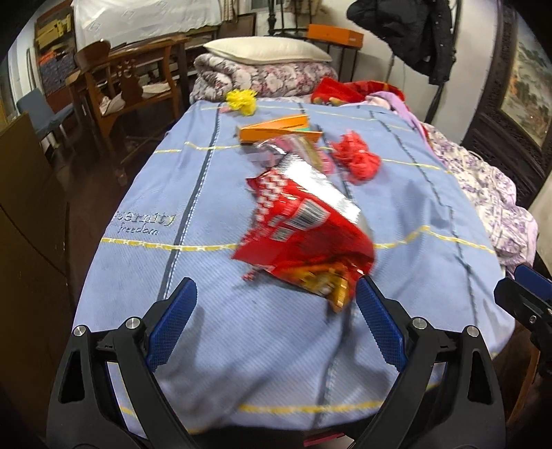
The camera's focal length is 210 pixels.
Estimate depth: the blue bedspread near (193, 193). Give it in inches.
8.4
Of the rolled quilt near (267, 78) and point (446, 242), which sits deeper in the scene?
rolled quilt near (267, 78)
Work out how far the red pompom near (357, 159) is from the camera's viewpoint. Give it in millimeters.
227
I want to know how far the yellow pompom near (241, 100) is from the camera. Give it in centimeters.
31.5
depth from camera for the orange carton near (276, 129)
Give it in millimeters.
245
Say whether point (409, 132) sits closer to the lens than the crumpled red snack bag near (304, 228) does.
No.
